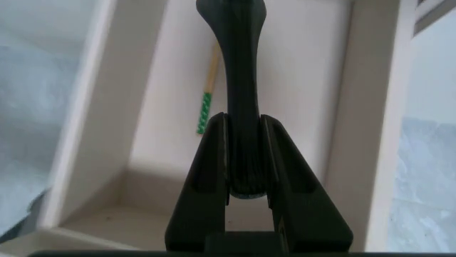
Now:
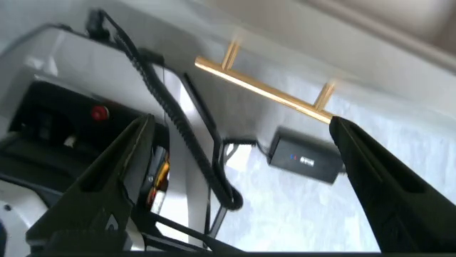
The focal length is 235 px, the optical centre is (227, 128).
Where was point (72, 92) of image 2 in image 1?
out of view
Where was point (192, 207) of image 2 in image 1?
out of view
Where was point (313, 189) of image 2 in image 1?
out of view
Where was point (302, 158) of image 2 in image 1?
out of view
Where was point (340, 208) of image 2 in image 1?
out of view
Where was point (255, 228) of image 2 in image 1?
out of view
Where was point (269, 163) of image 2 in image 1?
out of view
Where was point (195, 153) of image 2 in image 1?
out of view
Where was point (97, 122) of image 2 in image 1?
out of view
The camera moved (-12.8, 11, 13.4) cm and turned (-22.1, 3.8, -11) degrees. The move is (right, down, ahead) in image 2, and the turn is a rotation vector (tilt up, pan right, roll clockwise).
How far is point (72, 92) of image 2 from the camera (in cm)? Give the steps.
In image 1: out of view, so can't triangulate
Estimated depth ≈ 47.7 cm
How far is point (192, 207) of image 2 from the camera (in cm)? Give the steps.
In image 1: out of view, so can't triangulate
Estimated depth ≈ 51.2 cm
